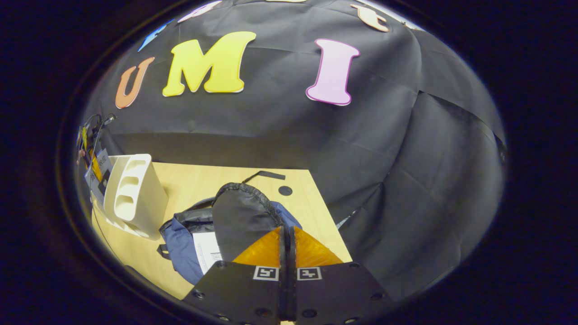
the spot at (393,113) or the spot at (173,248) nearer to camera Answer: the spot at (173,248)
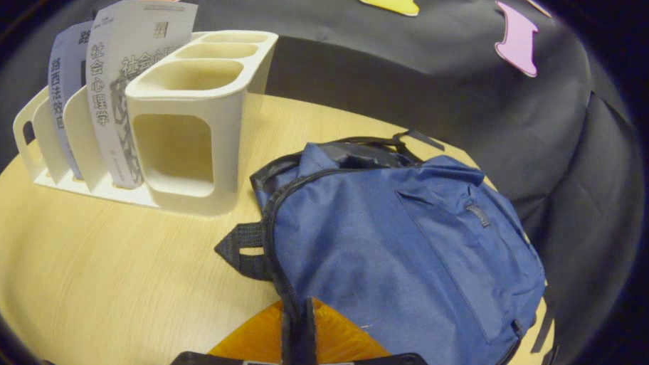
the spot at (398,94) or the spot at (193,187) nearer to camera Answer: the spot at (193,187)
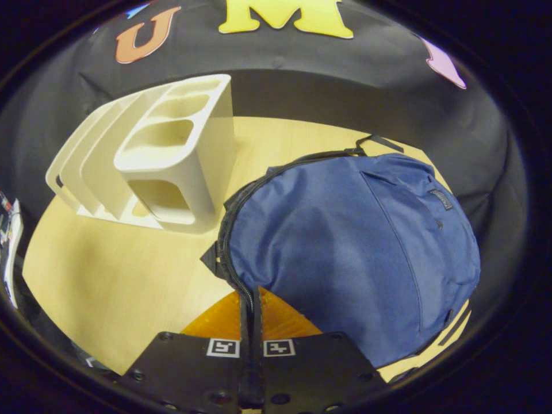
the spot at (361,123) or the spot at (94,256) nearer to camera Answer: the spot at (94,256)
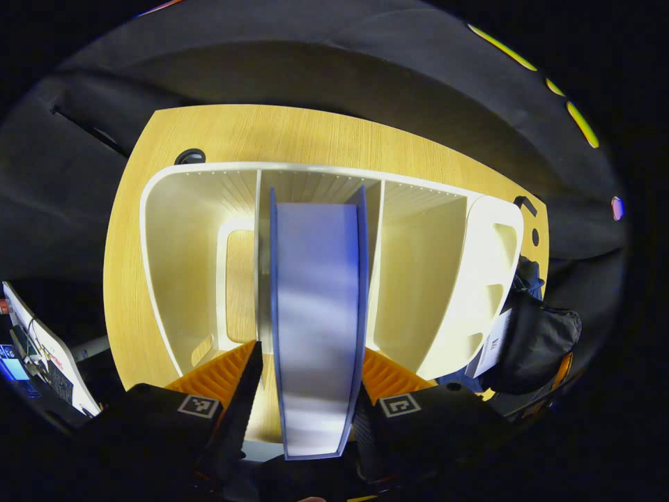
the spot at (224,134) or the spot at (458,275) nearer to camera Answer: the spot at (458,275)
